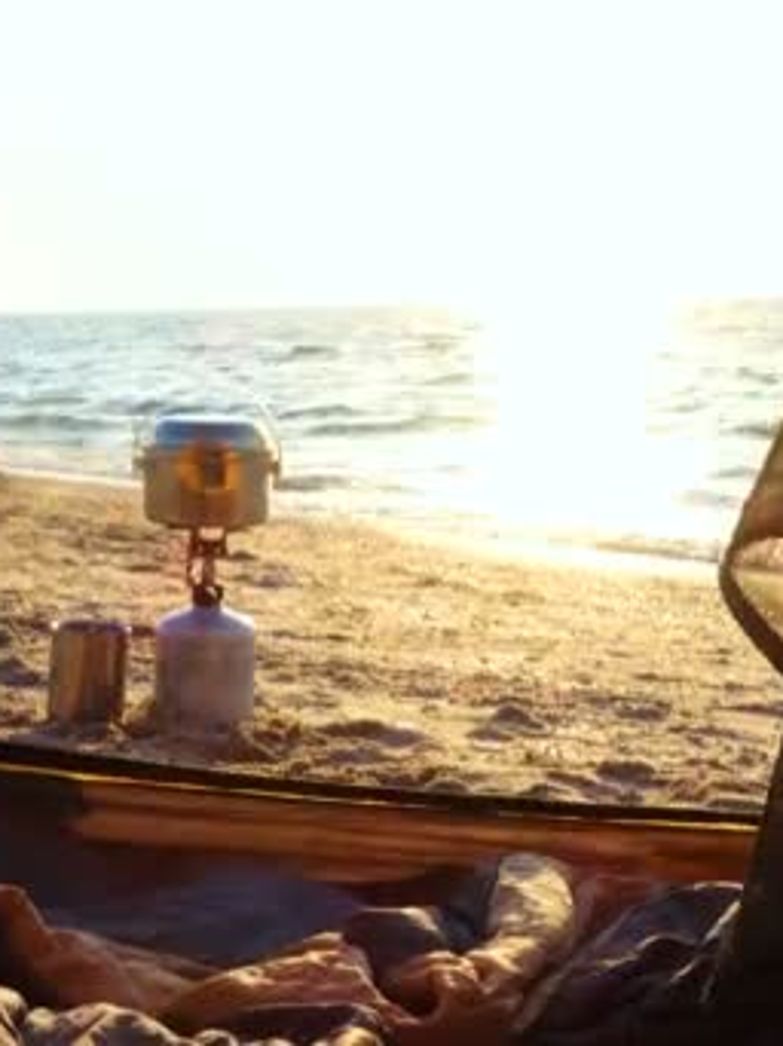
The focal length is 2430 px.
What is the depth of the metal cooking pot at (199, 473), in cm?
273.6
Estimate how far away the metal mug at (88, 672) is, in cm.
270.5
